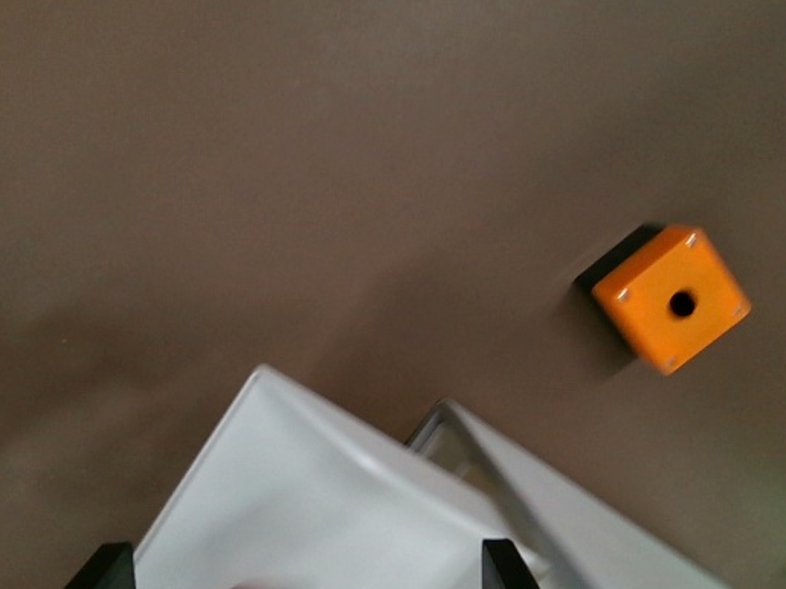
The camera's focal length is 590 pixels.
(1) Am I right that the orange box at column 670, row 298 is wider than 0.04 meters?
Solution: yes
